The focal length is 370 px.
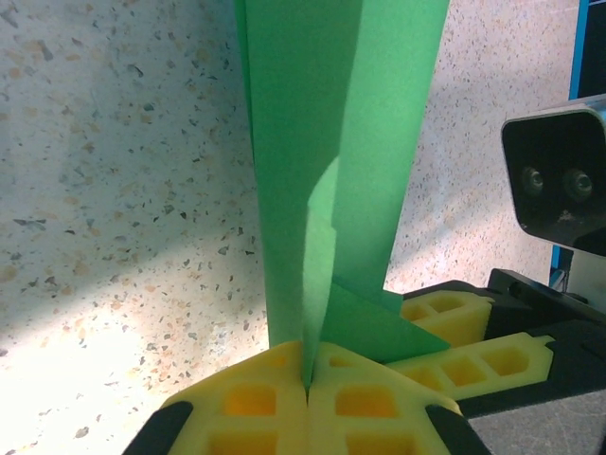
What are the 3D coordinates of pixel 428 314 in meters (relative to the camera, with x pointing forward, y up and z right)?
(0.125, -0.030, 0.043)

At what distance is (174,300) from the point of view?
127 millimetres

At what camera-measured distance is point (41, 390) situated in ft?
0.337

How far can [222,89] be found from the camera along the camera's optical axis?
127 millimetres

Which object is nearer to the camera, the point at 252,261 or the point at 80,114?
the point at 80,114

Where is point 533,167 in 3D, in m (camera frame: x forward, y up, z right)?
(0.121, 0.020, 0.076)

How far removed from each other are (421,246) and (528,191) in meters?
0.118

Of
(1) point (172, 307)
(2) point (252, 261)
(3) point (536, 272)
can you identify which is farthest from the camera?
(3) point (536, 272)

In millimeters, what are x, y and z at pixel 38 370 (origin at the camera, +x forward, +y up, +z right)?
(102, -40, -74)

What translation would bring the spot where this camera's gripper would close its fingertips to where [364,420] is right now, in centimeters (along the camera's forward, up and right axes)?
(-3.4, 0.3, 0.9)

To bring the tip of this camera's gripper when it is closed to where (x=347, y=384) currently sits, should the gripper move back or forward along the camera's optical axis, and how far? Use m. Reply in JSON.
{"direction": "back", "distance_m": 0.023}

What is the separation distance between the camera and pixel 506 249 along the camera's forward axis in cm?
36.3

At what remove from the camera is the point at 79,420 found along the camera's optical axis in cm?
11.1

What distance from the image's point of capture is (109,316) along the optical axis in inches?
4.43

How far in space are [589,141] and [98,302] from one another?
0.485 feet

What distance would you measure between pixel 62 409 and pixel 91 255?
0.047m

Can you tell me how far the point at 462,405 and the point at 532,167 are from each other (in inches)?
3.24

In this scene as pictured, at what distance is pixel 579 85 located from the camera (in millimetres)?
470

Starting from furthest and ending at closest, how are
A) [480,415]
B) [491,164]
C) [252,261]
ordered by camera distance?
[491,164]
[252,261]
[480,415]

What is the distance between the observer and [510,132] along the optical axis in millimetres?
126

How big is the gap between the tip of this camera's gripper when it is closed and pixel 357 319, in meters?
0.021

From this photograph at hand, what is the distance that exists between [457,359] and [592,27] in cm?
54.9

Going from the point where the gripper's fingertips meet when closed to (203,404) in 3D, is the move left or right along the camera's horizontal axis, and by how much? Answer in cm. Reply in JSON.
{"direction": "left", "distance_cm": 1.8}

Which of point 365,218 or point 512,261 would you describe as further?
point 512,261

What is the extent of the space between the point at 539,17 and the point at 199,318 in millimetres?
388

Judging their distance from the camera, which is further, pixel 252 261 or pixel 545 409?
pixel 252 261

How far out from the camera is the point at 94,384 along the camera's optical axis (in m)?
0.112
